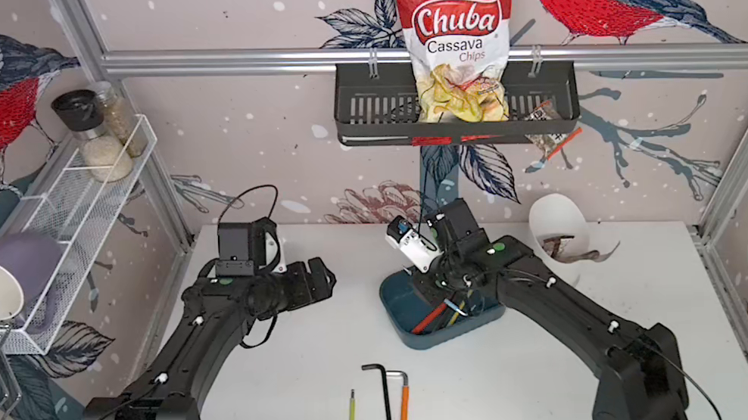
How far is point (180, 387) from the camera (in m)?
0.50
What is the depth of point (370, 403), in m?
0.97
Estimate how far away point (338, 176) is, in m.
1.18
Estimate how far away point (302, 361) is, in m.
1.03
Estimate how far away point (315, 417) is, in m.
0.96
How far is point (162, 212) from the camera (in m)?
1.20
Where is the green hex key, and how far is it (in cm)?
(353, 406), 96.6 cm
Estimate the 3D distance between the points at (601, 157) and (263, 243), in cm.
75.5
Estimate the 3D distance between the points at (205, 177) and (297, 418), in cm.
56.4
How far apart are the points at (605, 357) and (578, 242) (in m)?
0.52
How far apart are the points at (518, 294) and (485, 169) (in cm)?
55.4
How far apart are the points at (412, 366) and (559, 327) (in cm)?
41.9
